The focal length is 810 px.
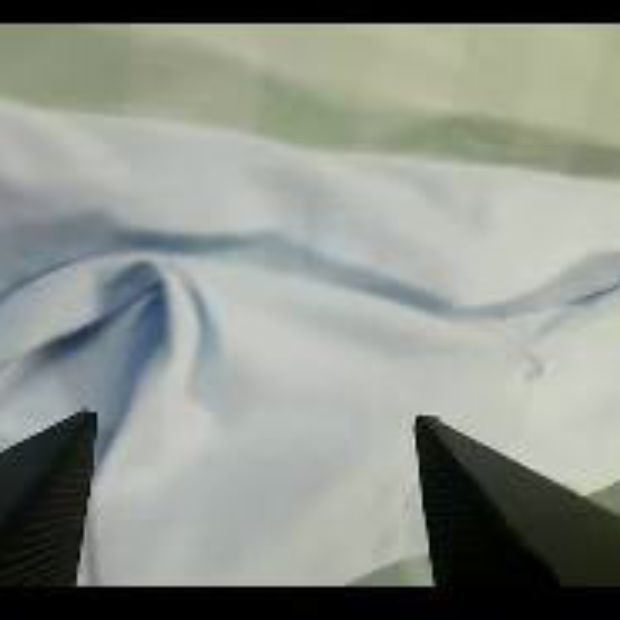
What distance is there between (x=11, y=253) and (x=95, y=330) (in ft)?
0.110

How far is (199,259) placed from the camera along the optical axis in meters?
0.231

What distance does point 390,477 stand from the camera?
13.19 inches

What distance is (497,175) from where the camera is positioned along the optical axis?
1.007ft

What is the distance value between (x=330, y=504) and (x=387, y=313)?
0.080m

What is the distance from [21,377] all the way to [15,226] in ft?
0.136

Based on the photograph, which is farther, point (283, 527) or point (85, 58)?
point (283, 527)

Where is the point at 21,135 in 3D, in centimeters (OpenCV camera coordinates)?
(-6.6, -4.0, 18.3)

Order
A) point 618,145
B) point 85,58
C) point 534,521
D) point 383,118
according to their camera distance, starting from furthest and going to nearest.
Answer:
1. point 618,145
2. point 383,118
3. point 85,58
4. point 534,521

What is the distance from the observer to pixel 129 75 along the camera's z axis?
0.195 meters

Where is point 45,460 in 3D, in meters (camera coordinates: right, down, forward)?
(-0.032, 0.018, 0.094)

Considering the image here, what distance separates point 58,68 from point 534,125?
19.3 cm

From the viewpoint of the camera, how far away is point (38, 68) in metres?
0.180

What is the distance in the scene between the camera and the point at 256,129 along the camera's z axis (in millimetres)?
225

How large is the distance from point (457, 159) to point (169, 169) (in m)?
0.119

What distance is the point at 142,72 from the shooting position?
19.7cm

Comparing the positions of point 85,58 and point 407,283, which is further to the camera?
point 407,283

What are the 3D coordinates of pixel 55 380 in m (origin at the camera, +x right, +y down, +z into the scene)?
(-0.069, 0.019, 0.213)

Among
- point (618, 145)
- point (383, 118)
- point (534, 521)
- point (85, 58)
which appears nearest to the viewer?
point (534, 521)

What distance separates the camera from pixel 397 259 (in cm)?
28.5

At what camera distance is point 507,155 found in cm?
30.7

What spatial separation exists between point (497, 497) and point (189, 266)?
0.511 ft
